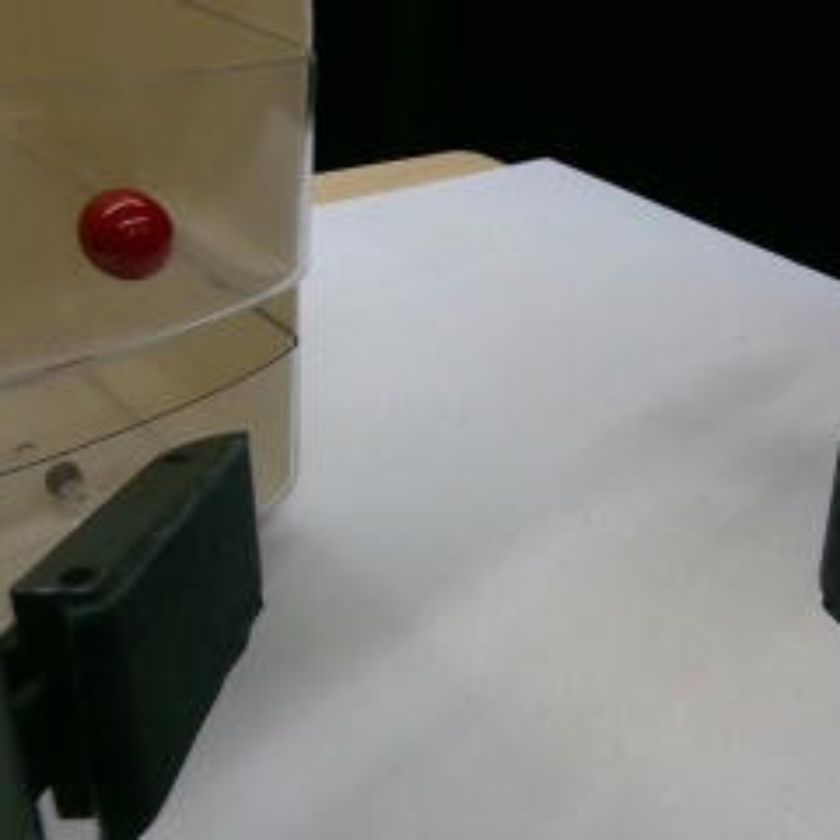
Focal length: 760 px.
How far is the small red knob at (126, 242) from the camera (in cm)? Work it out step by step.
Physical size ~ 1.6 cm
Edges: (126, 190), (126, 278)
Apparent size = 278 - 190 = 88 px
Distance from the camera = focal length * physical size / apparent size = 760 * 1.6 / 88 = 13.8 cm
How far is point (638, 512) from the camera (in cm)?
31.7
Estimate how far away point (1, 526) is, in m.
0.176
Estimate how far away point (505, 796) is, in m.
0.211
